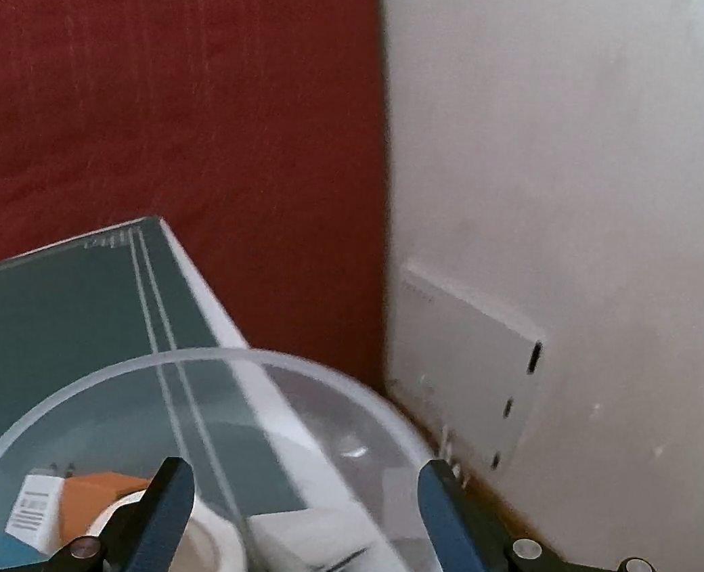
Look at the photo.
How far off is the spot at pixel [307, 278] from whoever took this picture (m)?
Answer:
0.883
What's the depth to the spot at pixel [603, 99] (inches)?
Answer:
18.8
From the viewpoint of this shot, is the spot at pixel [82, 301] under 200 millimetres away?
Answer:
no
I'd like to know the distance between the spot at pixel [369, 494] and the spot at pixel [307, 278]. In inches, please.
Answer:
28.2
